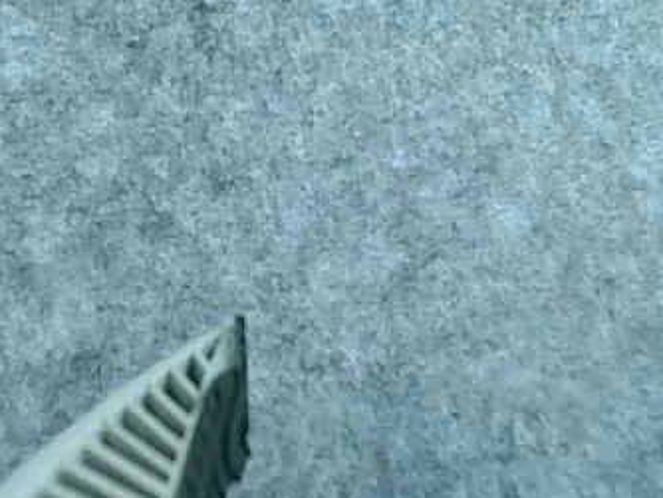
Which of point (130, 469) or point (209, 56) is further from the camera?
point (209, 56)

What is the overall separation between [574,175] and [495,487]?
0.055 metres

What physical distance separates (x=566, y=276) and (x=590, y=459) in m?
0.031

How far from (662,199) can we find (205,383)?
0.295ft

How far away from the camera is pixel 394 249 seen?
158mm

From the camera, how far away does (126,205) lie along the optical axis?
161 mm

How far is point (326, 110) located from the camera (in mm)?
162

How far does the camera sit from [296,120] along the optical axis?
0.532ft

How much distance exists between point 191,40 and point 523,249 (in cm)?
7.1

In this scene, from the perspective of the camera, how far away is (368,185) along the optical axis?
160 mm

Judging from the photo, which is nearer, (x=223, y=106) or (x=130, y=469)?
(x=130, y=469)

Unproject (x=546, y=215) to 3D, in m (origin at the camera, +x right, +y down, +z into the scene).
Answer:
(0.038, -0.006, 0.158)

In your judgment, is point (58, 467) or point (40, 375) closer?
point (58, 467)

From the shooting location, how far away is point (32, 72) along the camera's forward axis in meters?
0.165

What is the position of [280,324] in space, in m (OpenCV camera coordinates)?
(-0.009, 0.013, 0.157)

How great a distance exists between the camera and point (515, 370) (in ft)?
0.511

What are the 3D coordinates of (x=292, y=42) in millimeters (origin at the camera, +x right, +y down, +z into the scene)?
(-7, -38, 164)

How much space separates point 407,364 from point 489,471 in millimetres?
22

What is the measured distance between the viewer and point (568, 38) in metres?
0.162

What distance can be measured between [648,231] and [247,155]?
7.2cm

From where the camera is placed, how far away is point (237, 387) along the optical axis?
0.395 ft
